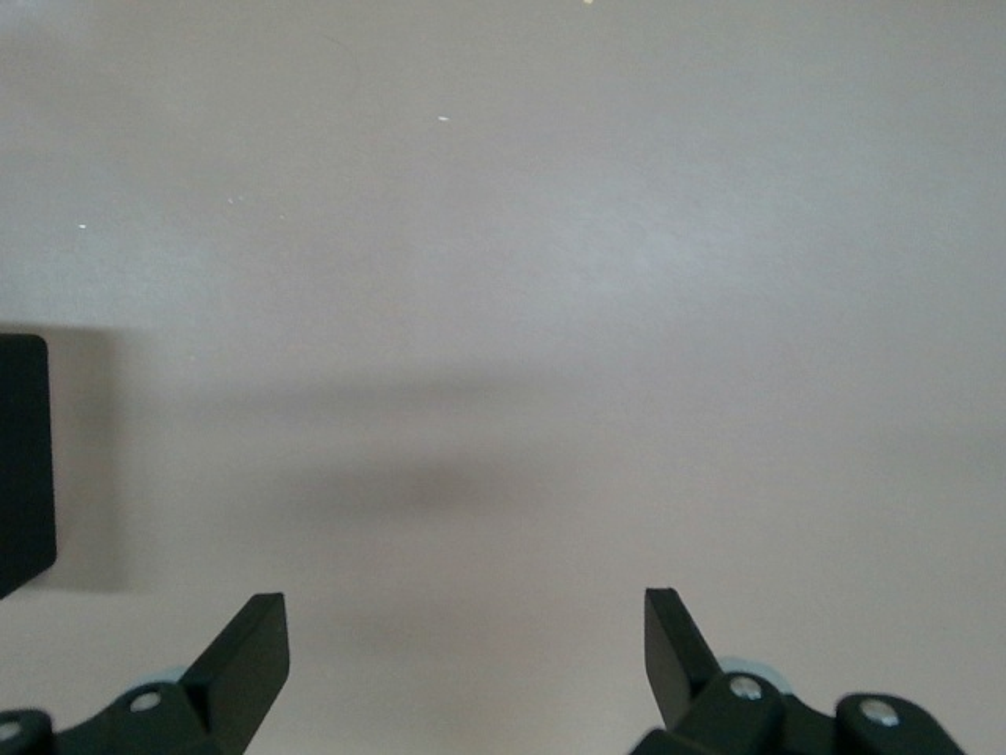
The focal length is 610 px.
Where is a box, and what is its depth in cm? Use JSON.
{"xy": [21, 456], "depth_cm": 52.2}
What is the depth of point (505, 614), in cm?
55.4
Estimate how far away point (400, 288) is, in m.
0.518
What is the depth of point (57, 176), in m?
0.519
